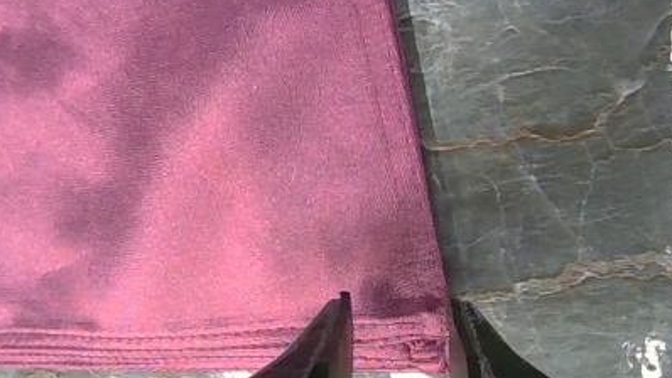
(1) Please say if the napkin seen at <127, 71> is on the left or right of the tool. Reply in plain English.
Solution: Relative to the gripper, the napkin seen at <127, 71> is on the left.
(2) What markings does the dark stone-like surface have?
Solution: pale and tan veins
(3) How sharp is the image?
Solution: somewhat soft and grainy
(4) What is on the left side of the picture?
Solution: a pink cloth
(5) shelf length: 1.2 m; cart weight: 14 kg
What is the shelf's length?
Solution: The shelf is 1.2 m long.
